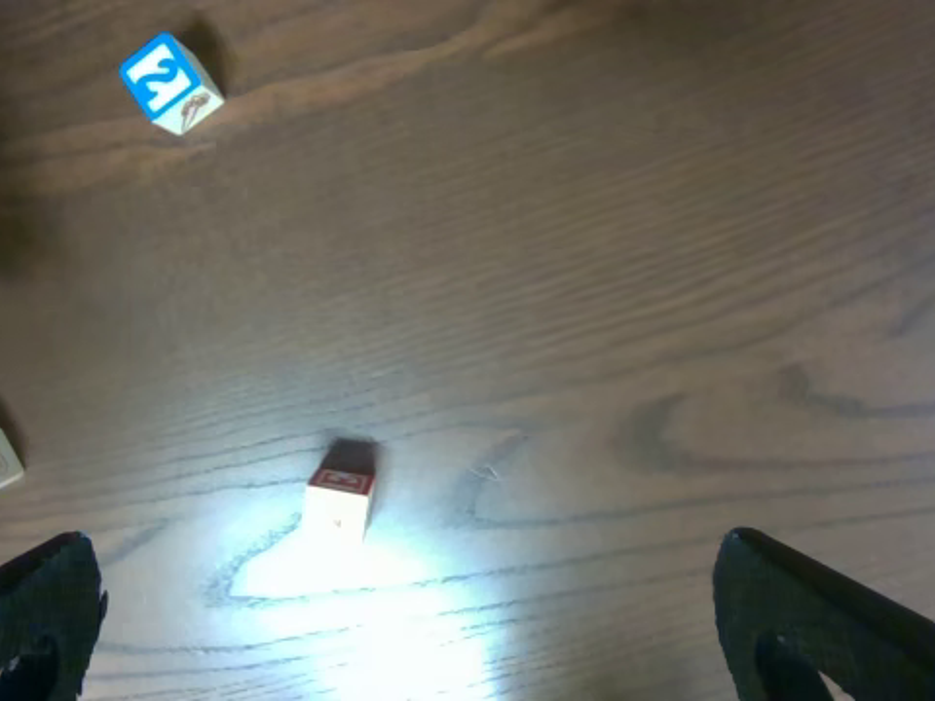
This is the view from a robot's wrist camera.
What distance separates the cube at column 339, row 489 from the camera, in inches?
11.8 inches
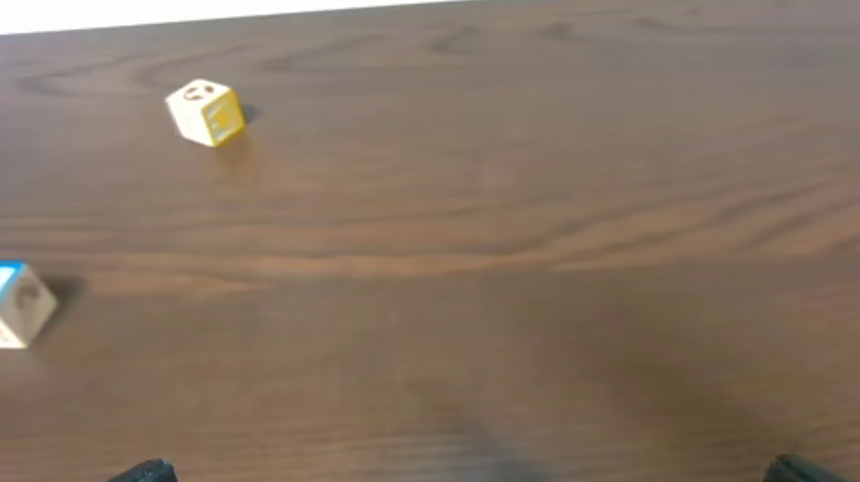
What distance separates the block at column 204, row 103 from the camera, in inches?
14.7 inches
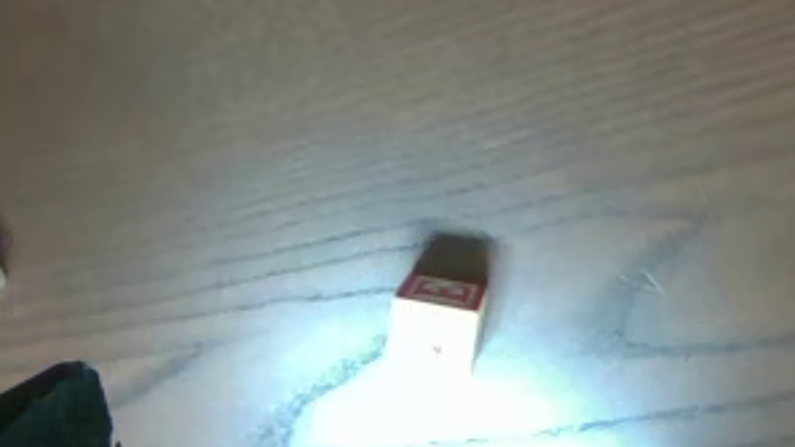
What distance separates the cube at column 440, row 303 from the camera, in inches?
11.8 inches
